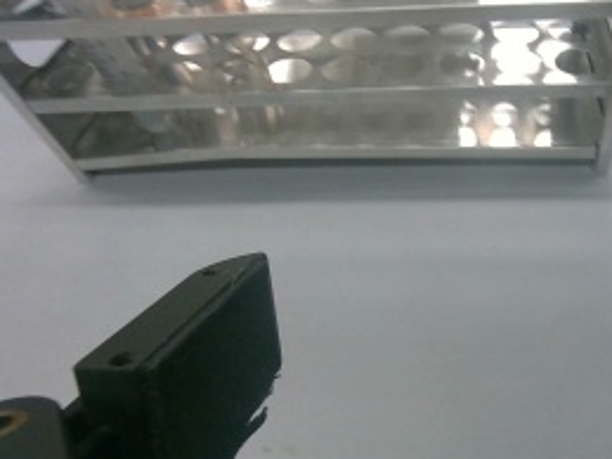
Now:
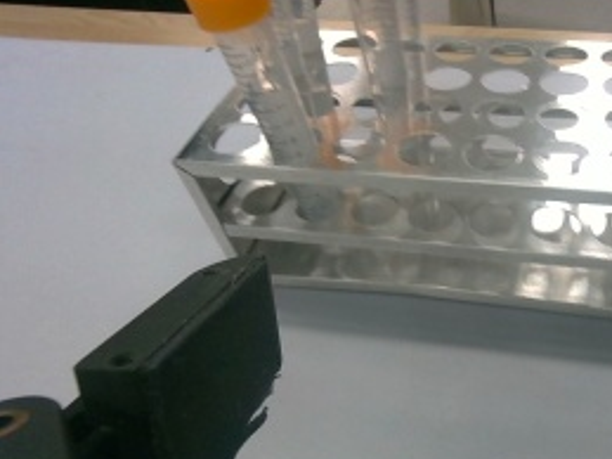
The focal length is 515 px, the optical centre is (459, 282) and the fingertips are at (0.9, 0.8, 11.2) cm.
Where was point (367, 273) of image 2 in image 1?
[213, 138]
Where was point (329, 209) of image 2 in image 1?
[158, 67]
